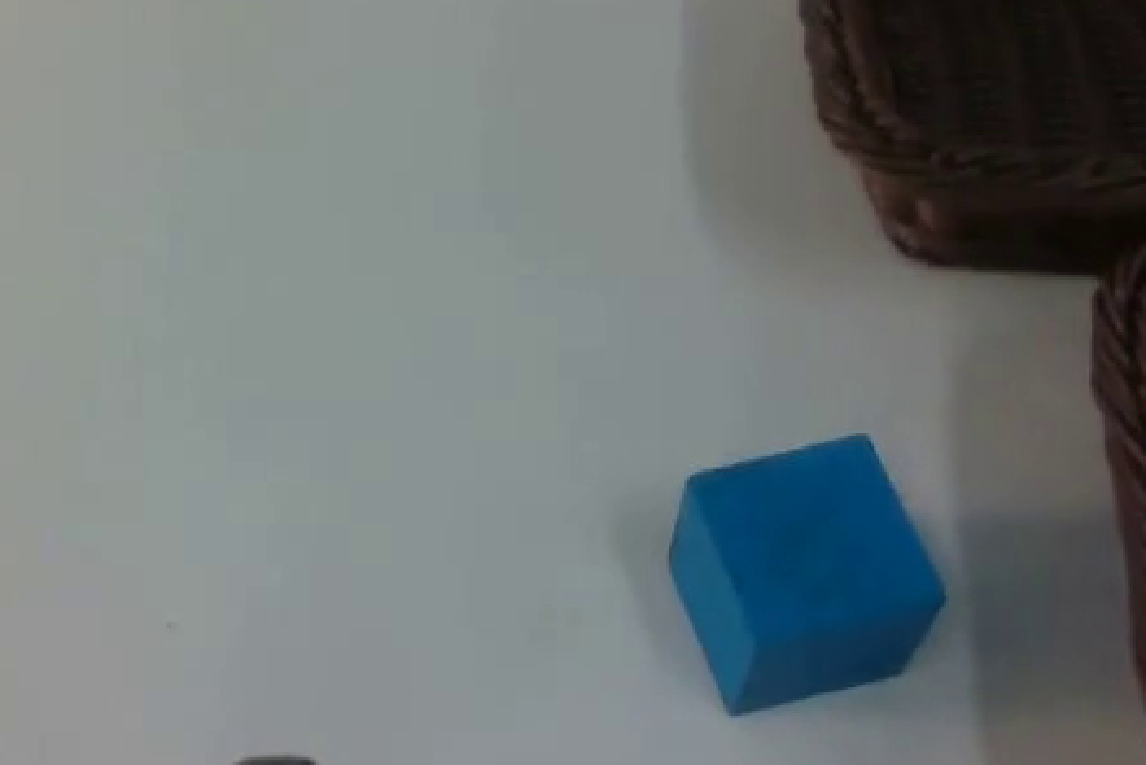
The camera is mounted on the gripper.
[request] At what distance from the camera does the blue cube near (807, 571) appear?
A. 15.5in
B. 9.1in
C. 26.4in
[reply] A.
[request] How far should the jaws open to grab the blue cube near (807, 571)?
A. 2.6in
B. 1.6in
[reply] A.
